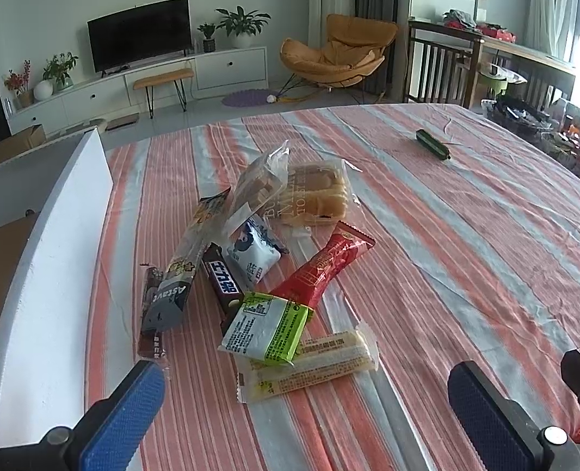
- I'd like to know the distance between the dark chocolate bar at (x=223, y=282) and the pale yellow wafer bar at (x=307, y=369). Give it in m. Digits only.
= 0.105
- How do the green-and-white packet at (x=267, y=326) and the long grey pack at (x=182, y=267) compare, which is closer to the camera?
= green-and-white packet
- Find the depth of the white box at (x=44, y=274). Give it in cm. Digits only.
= 20.3
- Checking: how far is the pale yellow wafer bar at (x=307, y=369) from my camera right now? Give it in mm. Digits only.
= 214
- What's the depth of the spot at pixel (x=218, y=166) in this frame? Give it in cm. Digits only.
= 48.5
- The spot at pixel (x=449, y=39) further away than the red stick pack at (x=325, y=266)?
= Yes
